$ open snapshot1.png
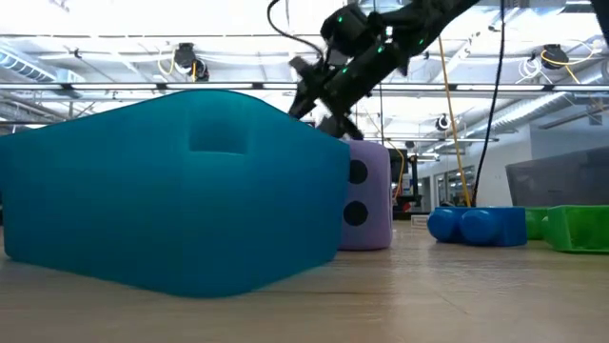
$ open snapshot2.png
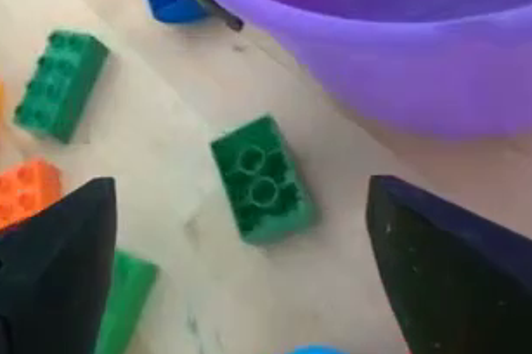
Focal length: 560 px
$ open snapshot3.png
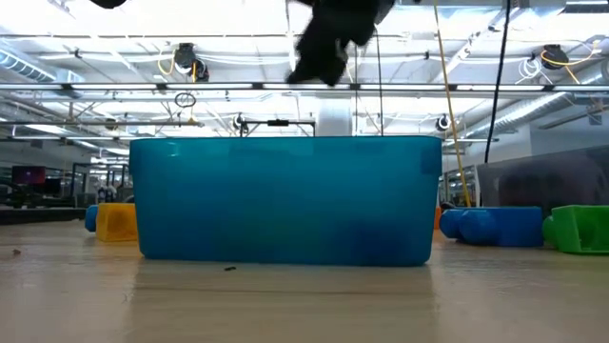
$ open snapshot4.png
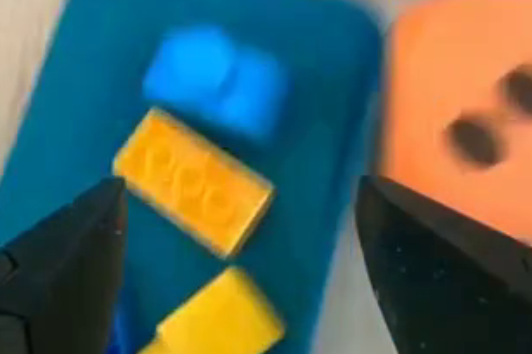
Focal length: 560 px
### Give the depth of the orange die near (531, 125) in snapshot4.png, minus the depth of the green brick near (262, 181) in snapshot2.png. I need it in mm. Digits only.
-82

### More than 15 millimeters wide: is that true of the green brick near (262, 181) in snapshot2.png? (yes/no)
yes

